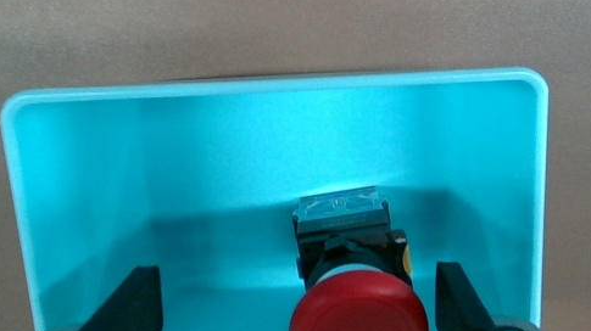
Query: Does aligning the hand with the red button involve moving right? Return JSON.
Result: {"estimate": true}
